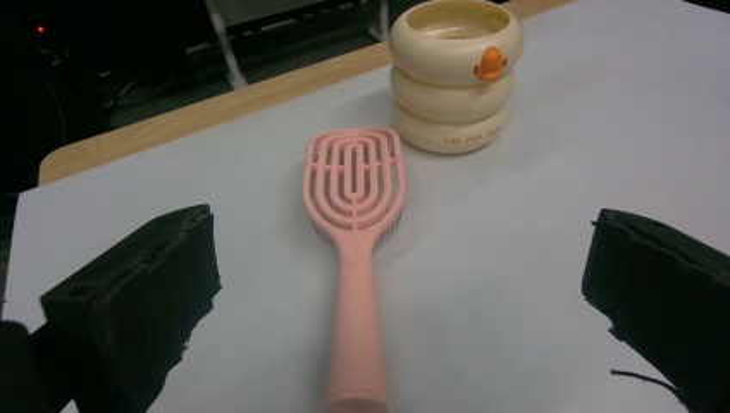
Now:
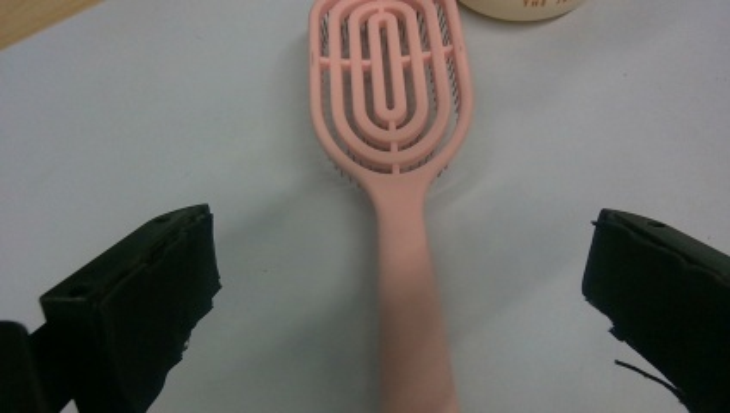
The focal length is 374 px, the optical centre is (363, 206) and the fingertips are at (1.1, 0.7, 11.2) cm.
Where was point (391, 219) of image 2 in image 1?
[349, 257]
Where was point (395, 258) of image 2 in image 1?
[349, 279]
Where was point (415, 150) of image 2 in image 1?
[368, 216]
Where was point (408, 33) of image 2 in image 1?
[369, 152]
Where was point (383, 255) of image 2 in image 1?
[341, 280]
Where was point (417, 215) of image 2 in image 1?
[366, 255]
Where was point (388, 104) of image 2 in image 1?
[352, 189]
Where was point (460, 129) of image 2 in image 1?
[397, 202]
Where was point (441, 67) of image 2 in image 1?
[387, 170]
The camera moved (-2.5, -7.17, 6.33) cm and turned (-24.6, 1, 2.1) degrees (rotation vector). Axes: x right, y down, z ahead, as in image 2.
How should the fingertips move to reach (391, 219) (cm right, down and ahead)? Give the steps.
Same point in image 1: (349, 257)
Lens distortion: small
With the camera's turn undone = (349, 257) rotated by (24.6, -1, -2.1) degrees = (341, 93)
Parallax in y = 93 - 219 = -126 px
Pixels from centre = 93 - 206 = -113 px
Depth = (focal length × move down - pixels from centre × move ahead) / parallax = (374 × (-7.17) - (-113) × 6.33) / (-126) = (-2681.58 - (-715.29)) / (-126) = -1966.29 / (-126) = 15.6 cm
Right of the camera = (x - centre x) × depth / focal length = (391 - 363) × 15.6 / 374 = 1.2 cm
Down from the camera = (y - centre y) × depth / focal length = (219 - 206) × 15.6 / 374 = 0.5 cm
From the fingertips = (right, down, depth) - fingertips = (1.2, 0.5, 15.6) - (1.1, 0.7, 11.2) = (0.1, -0.2, 4.4) cm
Between the fingers? no
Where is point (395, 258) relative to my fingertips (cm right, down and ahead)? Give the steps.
Same point in image 1: (349, 279)
Lens distortion: small
With the camera's turn undone = (349, 279) rotated by (24.6, -1, -2.1) degrees = (342, 116)
Parallax in y = 116 - 258 = -142 px
Pixels from centre = 116 - 206 = -90 px
Depth = (focal length × move down - pixels from centre × move ahead) / parallax = (374 × (-7.17) - (-90) × 6.33) / (-142) = (-2681.58 - (-569.7)) / (-142) = -2111.88 / (-142) = 14.9 cm
Right of the camera = (x - centre x) × depth / focal length = (395 - 363) × 14.9 / 374 = 1.3 cm
Down from the camera = (y - centre y) × depth / focal length = (258 - 206) × 14.9 / 374 = 2.1 cm
From the fingertips = (right, down, depth) - fingertips = (1.3, 2.1, 14.9) - (1.1, 0.7, 11.2) = (0.2, 1.4, 3.7) cm
Between the fingers? no
